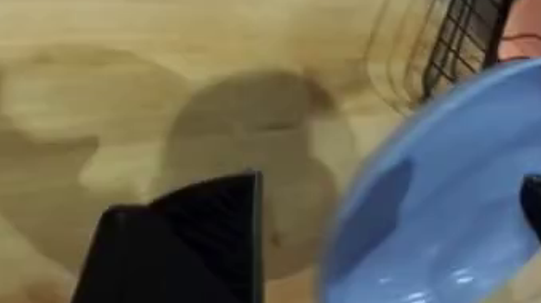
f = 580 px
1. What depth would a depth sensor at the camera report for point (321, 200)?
47.1cm
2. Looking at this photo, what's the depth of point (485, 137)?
28.0cm
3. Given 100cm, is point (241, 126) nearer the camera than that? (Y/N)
Y
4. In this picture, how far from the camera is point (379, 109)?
51.4cm
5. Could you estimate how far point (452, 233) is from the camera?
31.4cm
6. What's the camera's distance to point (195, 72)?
40.5cm
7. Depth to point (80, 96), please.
35.6cm
